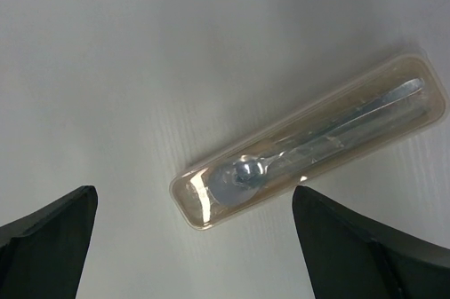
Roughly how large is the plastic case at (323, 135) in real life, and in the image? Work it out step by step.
Real span ≈ 20.3 cm
Endpoints: (180, 207), (437, 79)
Span in pixels = √((437 - 180)² + (207 - 79)²) = 287 px
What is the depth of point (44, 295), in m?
0.100
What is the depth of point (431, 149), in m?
0.242
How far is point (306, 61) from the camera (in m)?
0.253
